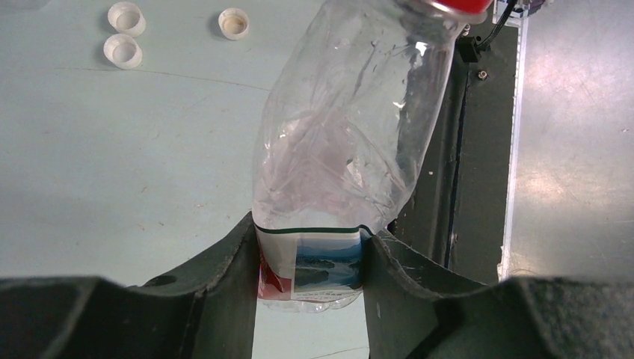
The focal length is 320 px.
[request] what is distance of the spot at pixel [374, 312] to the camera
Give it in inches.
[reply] Approx. 4.3 inches
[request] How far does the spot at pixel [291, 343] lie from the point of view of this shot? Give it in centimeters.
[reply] Approx. 30.3 centimeters
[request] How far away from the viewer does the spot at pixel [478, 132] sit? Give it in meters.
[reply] Approx. 0.350 meters
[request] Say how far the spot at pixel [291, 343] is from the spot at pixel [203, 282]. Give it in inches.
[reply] Approx. 10.5 inches
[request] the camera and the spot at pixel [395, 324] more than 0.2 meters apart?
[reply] No
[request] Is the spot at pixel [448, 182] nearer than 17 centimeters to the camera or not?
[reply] No
